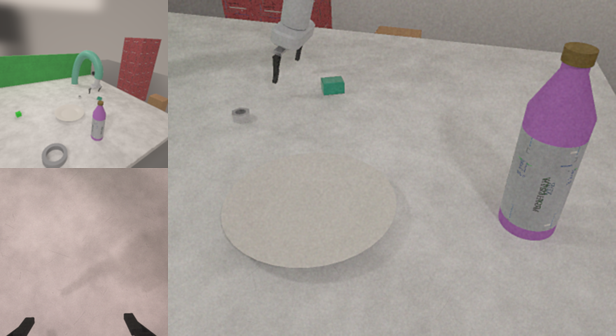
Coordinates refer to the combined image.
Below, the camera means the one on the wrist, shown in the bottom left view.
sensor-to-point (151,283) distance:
0.176 meters
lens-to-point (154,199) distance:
0.196 meters
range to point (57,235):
0.190 meters
